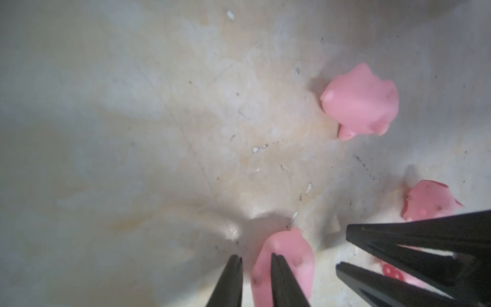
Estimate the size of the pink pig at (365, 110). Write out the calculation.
Actual span ~ 3.9 cm
Edges: (346, 73), (379, 135)
Apparent span = sqrt((379 - 346)**2 + (135 - 73)**2) = 70 px
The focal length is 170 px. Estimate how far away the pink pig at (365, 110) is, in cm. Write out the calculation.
Depth = focal length * actual span / apparent span = 170 * 3.9 / 70 = 9.5 cm
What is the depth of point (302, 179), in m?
0.114
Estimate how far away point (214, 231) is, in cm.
9.4
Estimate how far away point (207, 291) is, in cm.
9.7
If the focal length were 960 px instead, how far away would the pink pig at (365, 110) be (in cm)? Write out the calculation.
Depth = focal length * actual span / apparent span = 960 * 3.9 / 70 = 53.5 cm
